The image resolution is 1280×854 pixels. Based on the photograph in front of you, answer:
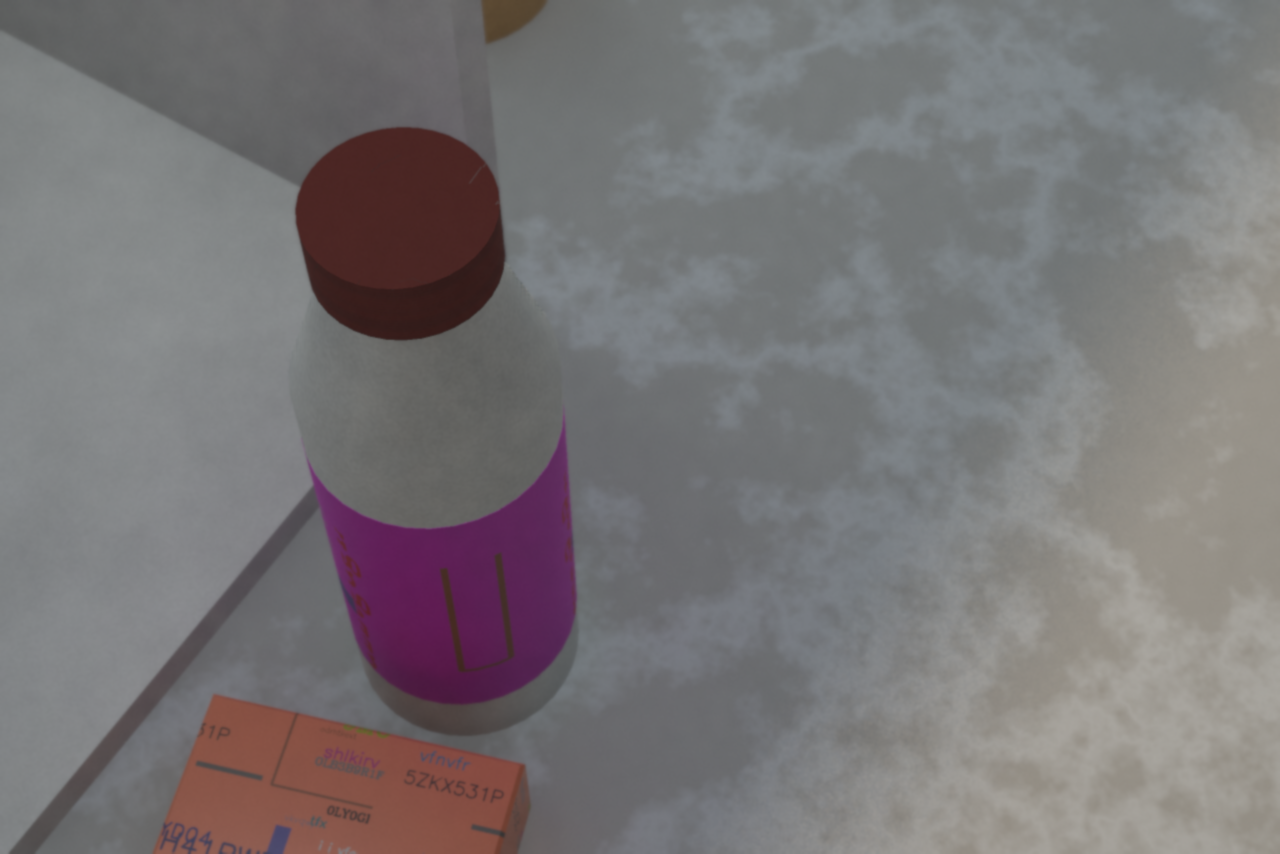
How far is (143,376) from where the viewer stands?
1.480 feet

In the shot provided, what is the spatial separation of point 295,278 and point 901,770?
17.0 cm

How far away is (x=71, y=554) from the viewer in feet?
1.405

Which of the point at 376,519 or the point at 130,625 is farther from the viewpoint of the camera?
the point at 130,625

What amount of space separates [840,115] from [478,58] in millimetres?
120

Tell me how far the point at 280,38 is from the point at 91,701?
139 mm

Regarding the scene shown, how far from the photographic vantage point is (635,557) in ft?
1.435

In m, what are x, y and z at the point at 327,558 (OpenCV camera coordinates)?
(-0.065, 0.027, 0.438)

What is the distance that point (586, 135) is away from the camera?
0.497 m

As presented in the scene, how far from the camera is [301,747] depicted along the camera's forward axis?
391mm

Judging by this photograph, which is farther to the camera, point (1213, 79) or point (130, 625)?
point (1213, 79)

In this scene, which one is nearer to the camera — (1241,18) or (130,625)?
(130,625)

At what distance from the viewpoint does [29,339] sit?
1.497ft

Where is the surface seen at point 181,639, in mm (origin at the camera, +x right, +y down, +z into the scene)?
(-91, 42, 418)

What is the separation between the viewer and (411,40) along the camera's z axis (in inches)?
15.98

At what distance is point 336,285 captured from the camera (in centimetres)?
30.5

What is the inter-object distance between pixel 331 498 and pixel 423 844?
71 mm
